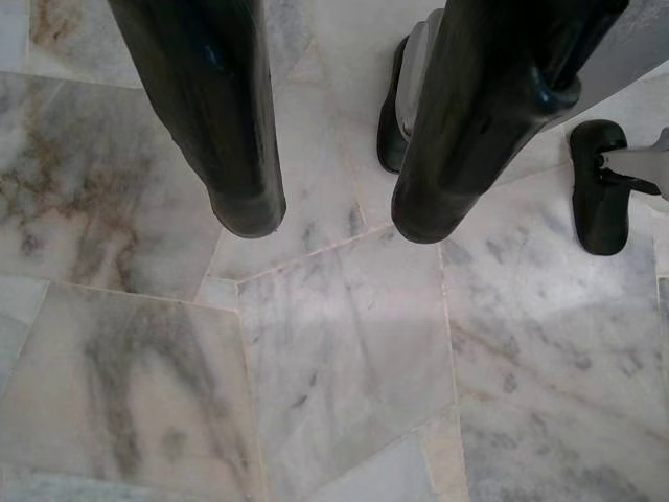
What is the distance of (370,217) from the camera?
607 mm

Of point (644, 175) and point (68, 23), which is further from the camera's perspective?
point (68, 23)

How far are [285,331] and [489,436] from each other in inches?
13.75

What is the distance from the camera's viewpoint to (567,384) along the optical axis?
617 mm

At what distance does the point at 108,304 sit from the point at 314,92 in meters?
0.447

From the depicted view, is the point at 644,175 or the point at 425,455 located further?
the point at 425,455

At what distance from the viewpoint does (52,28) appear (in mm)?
603

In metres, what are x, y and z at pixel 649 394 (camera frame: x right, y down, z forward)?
(0.466, 0.216, 0.613)

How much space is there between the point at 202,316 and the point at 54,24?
0.482 m

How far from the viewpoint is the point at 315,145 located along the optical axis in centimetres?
59.9

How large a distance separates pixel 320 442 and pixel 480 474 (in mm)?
250

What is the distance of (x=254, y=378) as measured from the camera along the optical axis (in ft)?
2.080

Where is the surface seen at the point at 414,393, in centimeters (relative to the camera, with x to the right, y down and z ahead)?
(11.7, 21.9, 62.6)

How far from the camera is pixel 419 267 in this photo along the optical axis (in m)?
0.611

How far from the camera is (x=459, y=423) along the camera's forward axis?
0.627 meters

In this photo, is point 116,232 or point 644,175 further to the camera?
point 116,232

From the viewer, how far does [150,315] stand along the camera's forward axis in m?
0.632

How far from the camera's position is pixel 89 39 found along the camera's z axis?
602 mm

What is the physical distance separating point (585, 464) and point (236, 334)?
56.7cm

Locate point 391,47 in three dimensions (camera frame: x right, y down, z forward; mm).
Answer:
(76, -286, 580)

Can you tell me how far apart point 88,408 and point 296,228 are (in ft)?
1.426
